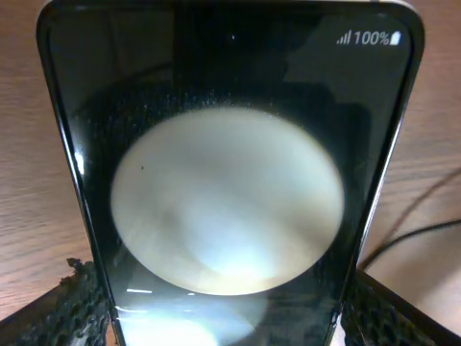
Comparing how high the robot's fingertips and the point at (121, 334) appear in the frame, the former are higher.
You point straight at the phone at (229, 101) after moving 0.0 inches to the right and 2.2 inches up.
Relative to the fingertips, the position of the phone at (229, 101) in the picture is higher.
